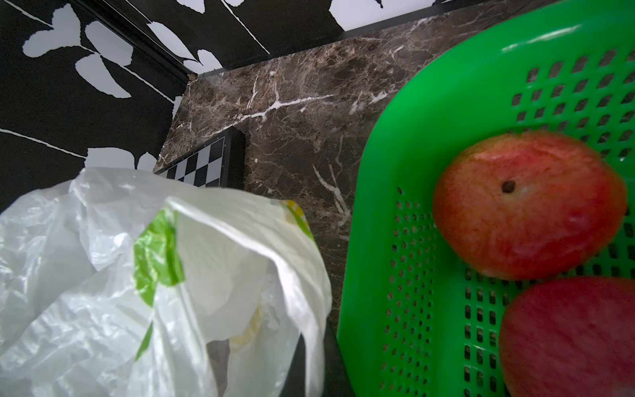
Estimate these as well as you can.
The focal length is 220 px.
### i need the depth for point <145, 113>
Maybe 21.3 in.

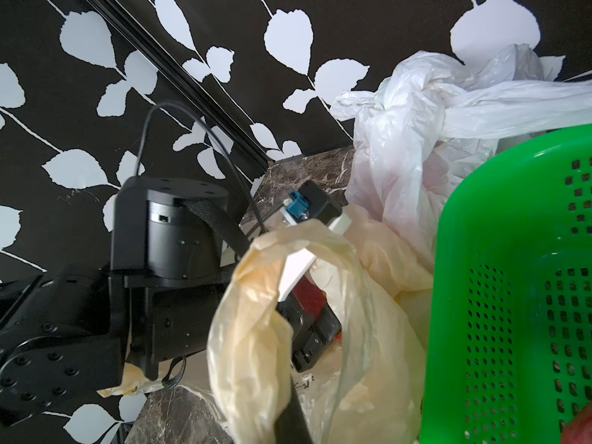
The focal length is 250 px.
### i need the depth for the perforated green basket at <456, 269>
Maybe 7.3 in.

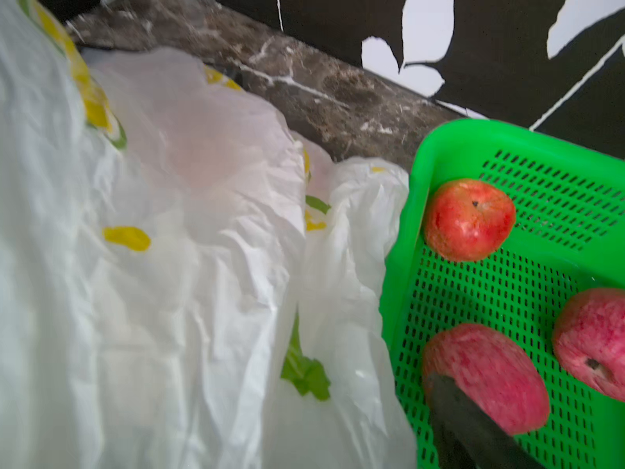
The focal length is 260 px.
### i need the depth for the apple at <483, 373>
Maybe 6.5 in.

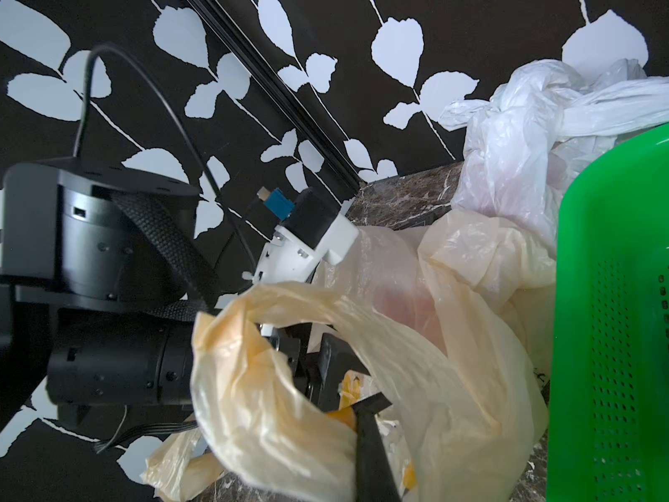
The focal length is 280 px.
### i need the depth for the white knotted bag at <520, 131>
Maybe 10.0 in.

